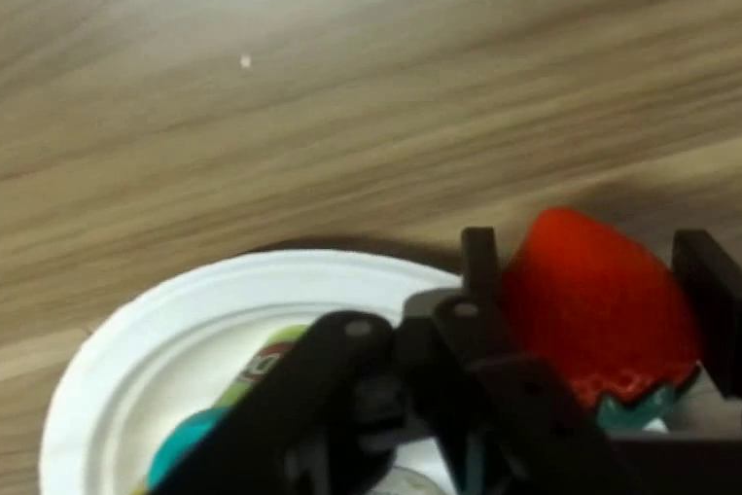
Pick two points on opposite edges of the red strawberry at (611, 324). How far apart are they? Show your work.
True size ≈ 4.8 cm
Opposite edges: (525, 238), (683, 395)
Size in pixels = √((683 − 525)² + (395 − 238)²) = 223 px
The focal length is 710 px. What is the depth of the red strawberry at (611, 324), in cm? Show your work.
Depth = focal length × true size / size in pixels = 710 × 4.8 / 223 = 15.3 cm
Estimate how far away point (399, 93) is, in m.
0.20
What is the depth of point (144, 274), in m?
0.23
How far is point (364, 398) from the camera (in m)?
0.11
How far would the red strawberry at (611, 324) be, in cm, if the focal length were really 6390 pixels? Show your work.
Depth = focal length × true size / size in pixels = 6390 × 4.8 / 223 = 137.5 cm
